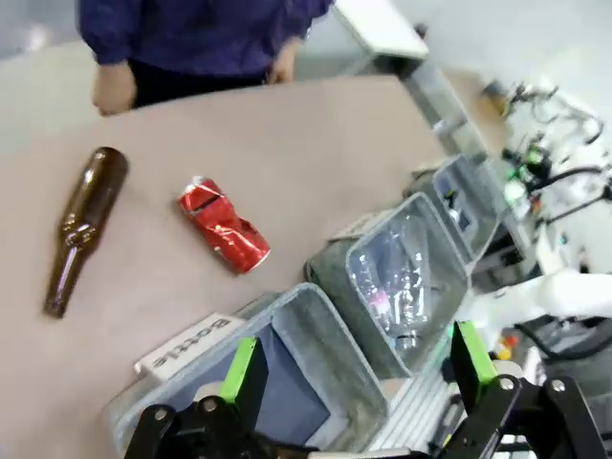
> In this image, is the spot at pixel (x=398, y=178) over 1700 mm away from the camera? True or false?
false
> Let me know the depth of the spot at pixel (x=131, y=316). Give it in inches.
approx. 13.5 in
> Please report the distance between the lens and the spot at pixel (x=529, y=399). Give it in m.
approx. 0.085 m
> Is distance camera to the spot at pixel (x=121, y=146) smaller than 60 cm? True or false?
true
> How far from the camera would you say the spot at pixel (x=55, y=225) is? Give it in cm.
approx. 31.3 cm
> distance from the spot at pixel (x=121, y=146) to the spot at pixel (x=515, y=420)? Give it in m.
approx. 0.475 m
